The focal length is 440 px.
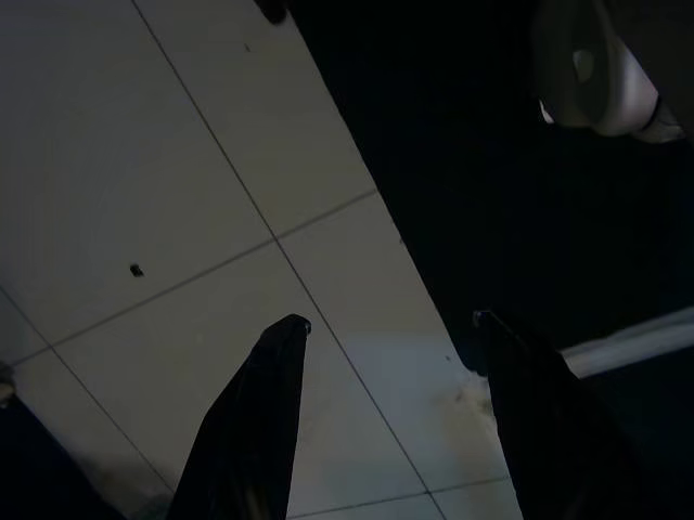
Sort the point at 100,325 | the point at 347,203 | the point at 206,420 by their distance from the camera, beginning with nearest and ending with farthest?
the point at 206,420 < the point at 347,203 < the point at 100,325

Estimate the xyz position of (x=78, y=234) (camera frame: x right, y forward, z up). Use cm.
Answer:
(-48.1, 77.7, 4.3)

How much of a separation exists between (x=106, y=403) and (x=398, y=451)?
602 mm

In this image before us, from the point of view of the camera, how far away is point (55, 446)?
915 mm

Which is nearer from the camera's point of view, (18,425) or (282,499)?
(282,499)

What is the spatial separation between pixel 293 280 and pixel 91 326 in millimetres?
435

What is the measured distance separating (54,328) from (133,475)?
382 mm

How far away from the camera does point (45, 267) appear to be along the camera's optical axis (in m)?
0.807

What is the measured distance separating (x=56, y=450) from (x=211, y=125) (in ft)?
2.549

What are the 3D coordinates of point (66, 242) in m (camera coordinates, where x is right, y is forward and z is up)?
(-0.508, 0.786, 0.030)

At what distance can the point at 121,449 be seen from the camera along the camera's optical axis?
3.117 ft

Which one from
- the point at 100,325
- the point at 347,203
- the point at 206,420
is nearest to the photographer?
the point at 206,420

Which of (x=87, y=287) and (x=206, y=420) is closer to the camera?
(x=206, y=420)

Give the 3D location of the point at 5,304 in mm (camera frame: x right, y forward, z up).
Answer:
(-658, 838, -88)

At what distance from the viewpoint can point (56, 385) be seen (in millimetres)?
918

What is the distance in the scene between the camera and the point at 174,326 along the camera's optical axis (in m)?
0.787

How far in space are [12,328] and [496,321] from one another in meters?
1.034

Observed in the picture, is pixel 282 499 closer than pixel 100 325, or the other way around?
pixel 282 499

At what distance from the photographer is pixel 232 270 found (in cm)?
70.2

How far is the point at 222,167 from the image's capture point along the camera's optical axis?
0.634m

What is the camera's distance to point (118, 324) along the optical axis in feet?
2.670

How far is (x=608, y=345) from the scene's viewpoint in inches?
22.17

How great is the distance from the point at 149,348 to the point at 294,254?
1.222 ft
